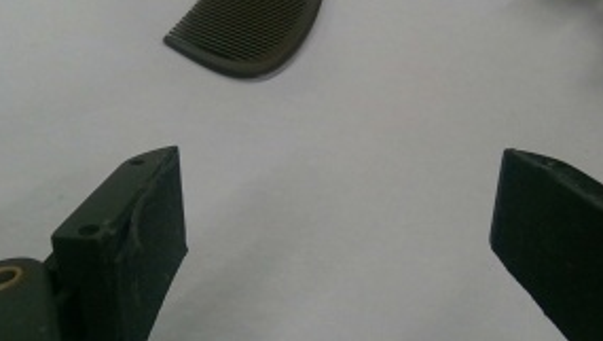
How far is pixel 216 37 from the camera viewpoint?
0.659 feet

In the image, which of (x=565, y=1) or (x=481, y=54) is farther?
(x=565, y=1)

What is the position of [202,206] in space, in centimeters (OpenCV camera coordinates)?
(-3.5, 1.3, 15.9)

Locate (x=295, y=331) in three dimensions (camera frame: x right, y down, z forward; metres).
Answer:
(-0.002, 0.052, 0.147)

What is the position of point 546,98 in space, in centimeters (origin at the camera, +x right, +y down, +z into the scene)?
(14.3, -4.2, 26.9)

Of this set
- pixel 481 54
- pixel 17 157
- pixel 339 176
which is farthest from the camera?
pixel 481 54

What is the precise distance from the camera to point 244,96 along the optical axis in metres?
0.192

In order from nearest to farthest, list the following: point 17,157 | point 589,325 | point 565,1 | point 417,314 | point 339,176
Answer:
point 589,325, point 17,157, point 417,314, point 339,176, point 565,1

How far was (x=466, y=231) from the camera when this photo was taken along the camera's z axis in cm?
19.4

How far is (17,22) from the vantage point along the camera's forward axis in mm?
173

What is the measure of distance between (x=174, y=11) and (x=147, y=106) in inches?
2.22

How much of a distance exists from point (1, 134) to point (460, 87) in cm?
21.0

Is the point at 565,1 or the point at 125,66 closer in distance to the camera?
the point at 125,66

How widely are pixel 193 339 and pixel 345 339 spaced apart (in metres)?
0.050

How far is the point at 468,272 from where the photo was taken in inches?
7.23

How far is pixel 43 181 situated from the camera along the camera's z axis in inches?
5.69

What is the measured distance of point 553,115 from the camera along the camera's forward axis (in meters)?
0.263

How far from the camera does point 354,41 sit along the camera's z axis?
0.776 ft

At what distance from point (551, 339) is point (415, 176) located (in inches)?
3.24

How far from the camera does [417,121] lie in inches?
8.69

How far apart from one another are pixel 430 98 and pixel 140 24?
141mm

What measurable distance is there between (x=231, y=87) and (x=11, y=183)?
3.49 inches

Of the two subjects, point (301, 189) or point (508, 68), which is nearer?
point (301, 189)
